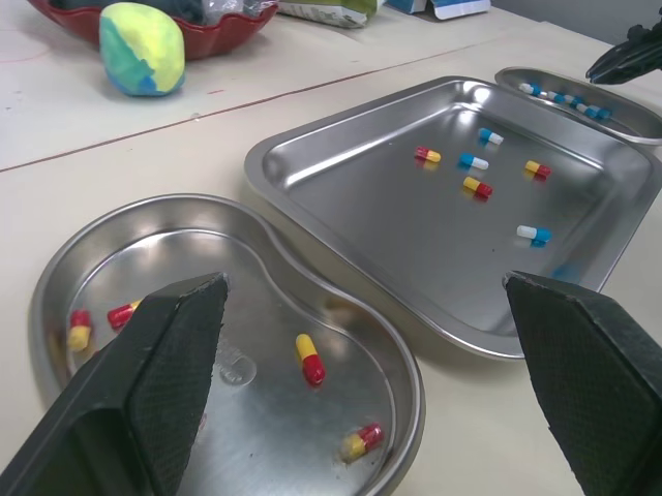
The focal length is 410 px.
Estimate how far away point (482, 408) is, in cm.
17.0
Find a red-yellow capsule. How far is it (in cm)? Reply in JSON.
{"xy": [311, 362], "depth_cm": 17.6}
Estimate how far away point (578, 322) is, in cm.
7.2
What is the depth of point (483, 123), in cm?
39.4
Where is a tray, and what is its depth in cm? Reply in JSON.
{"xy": [343, 175], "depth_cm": 29.4}
